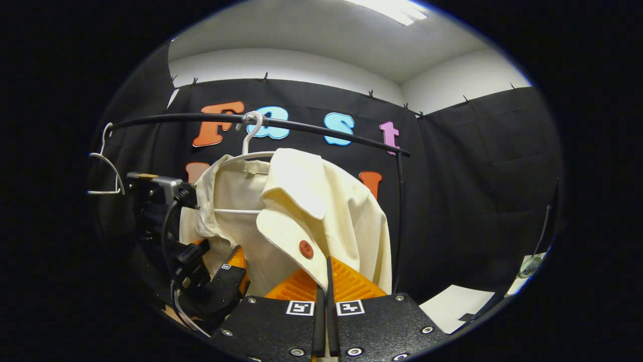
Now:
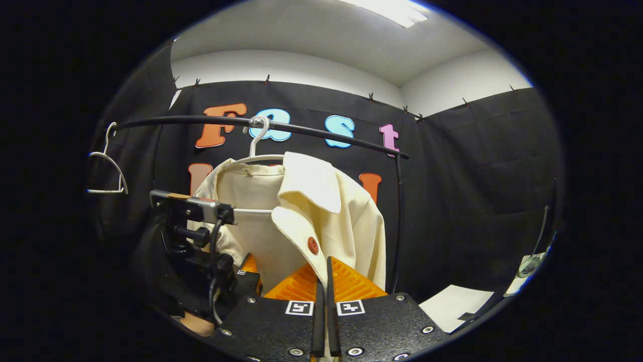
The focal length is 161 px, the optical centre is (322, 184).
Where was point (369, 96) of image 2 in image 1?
[369, 94]
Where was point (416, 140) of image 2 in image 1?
[417, 137]
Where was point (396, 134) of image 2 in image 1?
[396, 132]
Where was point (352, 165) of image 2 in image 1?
[353, 163]
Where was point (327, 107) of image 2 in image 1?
[326, 104]
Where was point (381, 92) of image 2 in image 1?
[381, 90]
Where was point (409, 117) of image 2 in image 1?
[409, 115]
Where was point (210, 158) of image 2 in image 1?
[208, 157]
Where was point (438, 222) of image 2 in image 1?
[439, 221]
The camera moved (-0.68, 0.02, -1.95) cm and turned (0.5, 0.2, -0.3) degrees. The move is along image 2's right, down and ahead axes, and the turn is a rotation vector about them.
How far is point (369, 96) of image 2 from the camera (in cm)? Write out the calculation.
Match in image 1: (369, 94)
Lens distortion: too large to triangulate
Depth by eye ≈ 115.7 cm
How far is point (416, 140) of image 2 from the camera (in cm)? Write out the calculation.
Match in image 1: (417, 137)
Lens distortion: too large to triangulate
Depth by eye ≈ 123.9 cm
